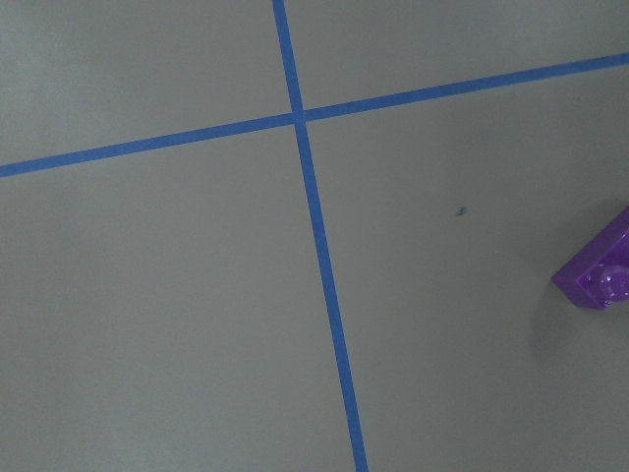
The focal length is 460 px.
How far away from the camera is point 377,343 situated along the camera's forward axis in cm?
38.2

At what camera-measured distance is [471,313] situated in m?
0.382

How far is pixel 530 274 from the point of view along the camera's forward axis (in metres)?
0.383

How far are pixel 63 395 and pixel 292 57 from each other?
347 millimetres

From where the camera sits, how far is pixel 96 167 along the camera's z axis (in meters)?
0.392

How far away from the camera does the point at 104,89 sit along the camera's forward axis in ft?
1.295

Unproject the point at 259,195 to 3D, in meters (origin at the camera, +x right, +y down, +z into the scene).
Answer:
(-0.046, -0.036, 0.389)

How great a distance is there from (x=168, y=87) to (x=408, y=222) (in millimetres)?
237

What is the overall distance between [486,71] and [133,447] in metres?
0.437

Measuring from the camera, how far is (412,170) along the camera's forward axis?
1.272 ft

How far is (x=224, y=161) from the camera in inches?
15.37

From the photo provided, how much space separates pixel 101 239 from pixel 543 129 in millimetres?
388

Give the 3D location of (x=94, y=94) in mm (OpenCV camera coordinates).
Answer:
(-190, -124, 395)

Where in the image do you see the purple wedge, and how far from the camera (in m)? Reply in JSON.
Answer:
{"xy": [600, 270], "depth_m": 0.335}

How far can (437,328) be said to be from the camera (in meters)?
0.382
